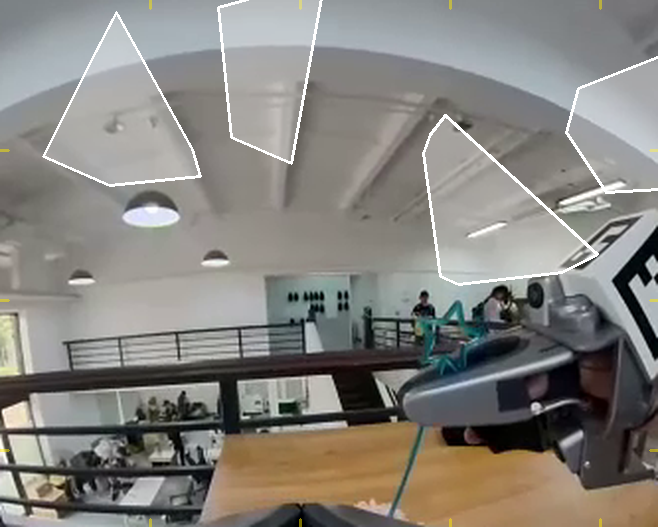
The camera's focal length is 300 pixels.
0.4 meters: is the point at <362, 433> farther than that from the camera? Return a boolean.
true
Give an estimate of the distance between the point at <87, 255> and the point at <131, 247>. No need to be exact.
approx. 1.0 meters
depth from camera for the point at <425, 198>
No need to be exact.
approx. 5.6 meters
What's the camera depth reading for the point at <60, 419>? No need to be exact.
approx. 4.1 meters
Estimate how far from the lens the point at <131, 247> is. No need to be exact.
approx. 5.6 meters
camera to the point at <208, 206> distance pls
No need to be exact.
approx. 5.5 meters
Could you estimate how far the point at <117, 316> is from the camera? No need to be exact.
approx. 5.5 meters
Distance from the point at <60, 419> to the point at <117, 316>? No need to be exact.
approx. 2.5 meters
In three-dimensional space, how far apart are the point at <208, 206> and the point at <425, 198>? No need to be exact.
approx. 4.0 meters
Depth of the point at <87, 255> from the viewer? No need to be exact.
approx. 5.3 meters
